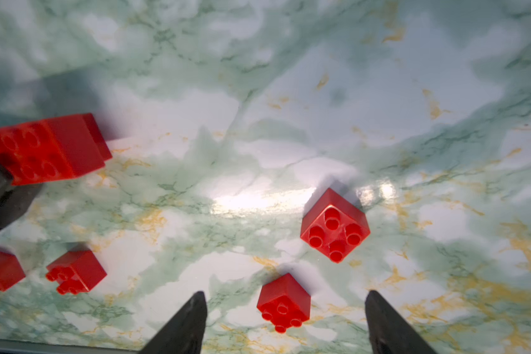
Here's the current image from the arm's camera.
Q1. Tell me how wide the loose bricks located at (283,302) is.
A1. 3.7 centimeters.

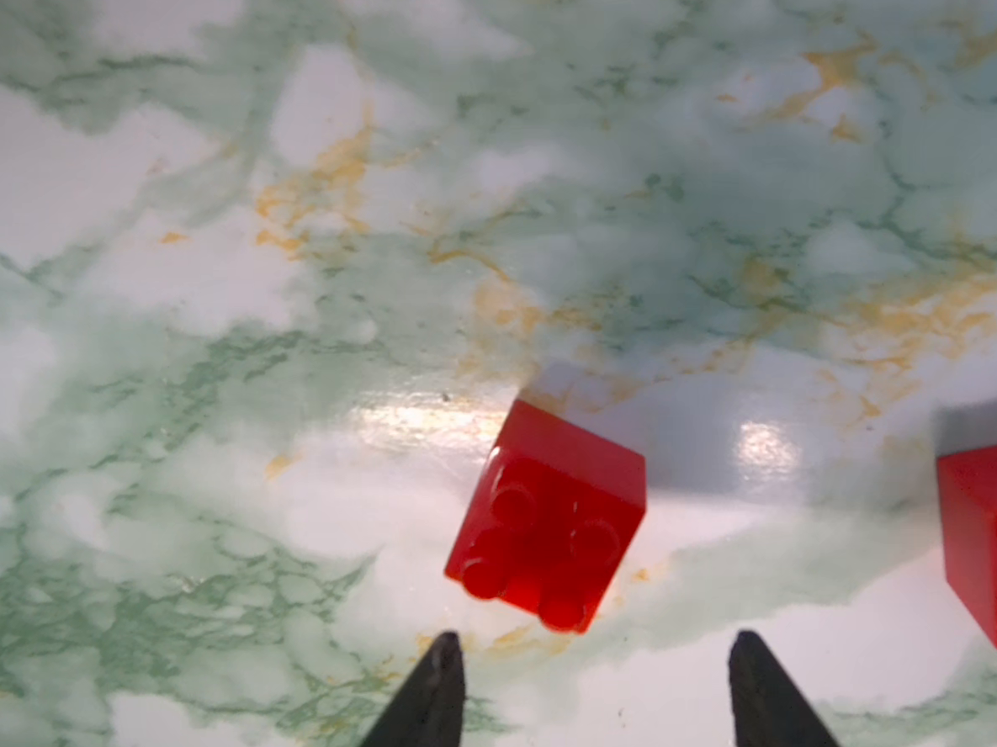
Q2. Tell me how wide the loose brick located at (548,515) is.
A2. 3.0 centimeters.

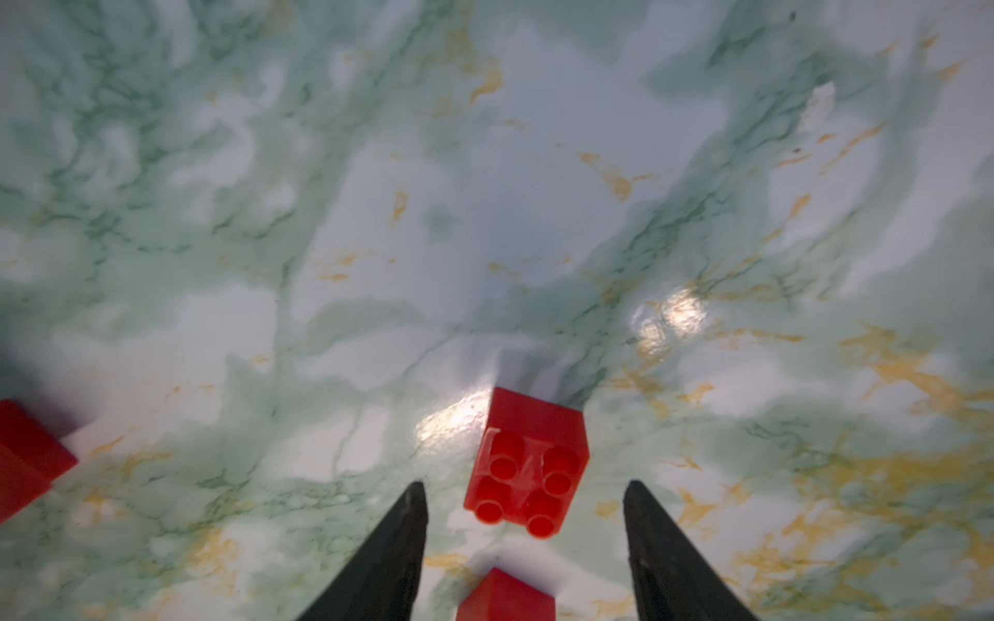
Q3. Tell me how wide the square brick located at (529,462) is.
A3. 3.0 centimeters.

